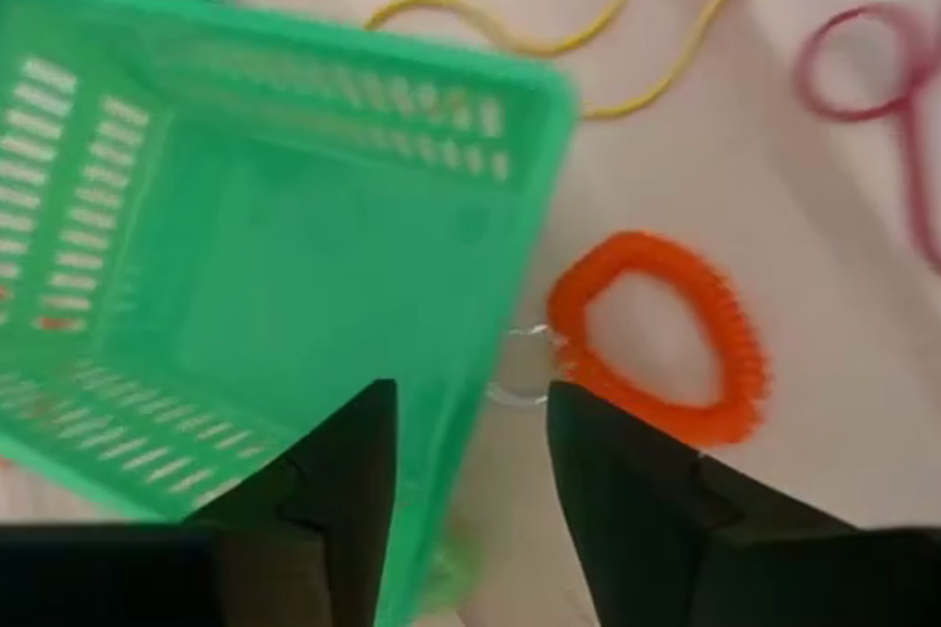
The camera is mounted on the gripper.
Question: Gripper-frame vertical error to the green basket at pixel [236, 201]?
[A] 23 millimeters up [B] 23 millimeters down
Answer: A

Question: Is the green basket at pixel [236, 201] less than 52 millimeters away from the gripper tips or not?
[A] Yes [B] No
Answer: B

